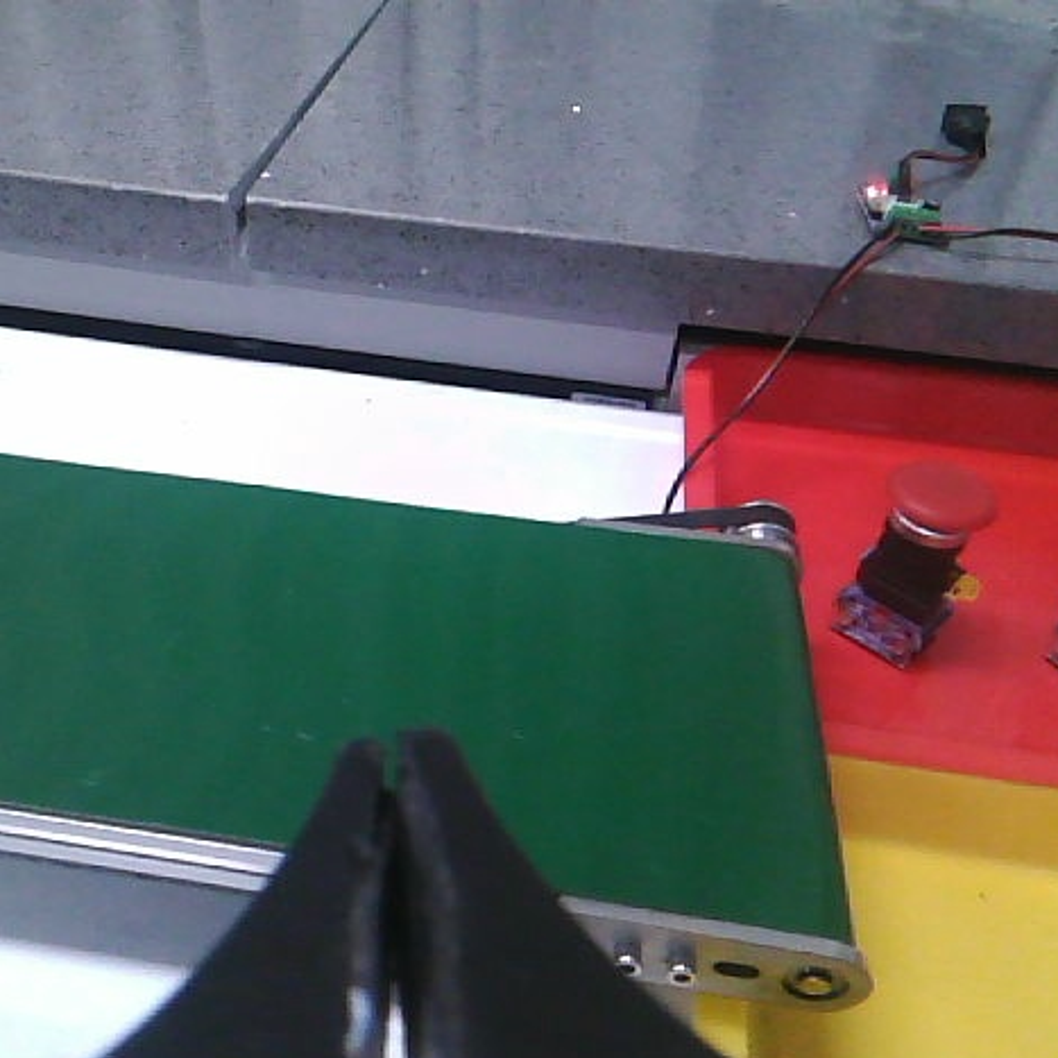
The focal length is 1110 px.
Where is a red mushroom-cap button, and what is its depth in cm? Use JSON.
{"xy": [943, 497], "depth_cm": 40.7}
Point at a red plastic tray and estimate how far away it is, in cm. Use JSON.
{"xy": [982, 703], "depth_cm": 43.1}
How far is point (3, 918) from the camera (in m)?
0.359
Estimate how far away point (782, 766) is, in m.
0.323
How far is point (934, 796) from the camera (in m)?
0.373
